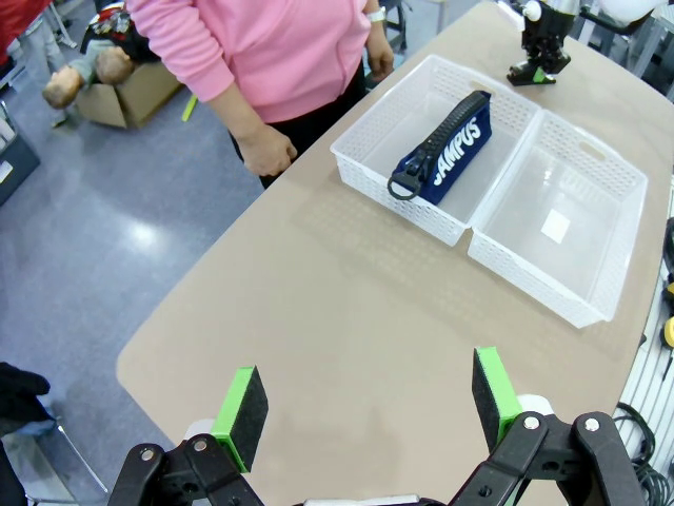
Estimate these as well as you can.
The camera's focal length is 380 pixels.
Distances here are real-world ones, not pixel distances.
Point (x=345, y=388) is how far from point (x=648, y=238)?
55.6 cm

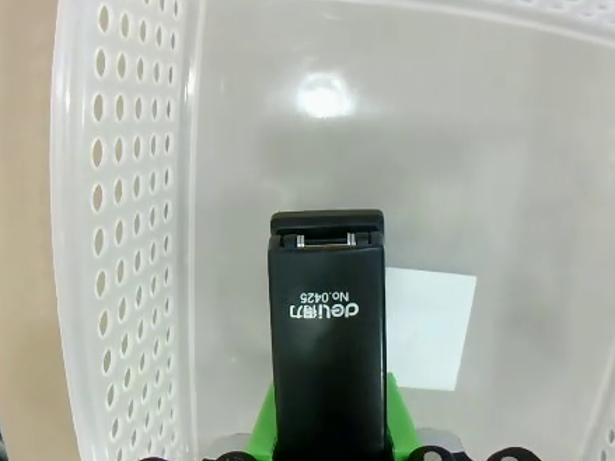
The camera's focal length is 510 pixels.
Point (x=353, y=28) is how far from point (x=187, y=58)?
6.0 cm

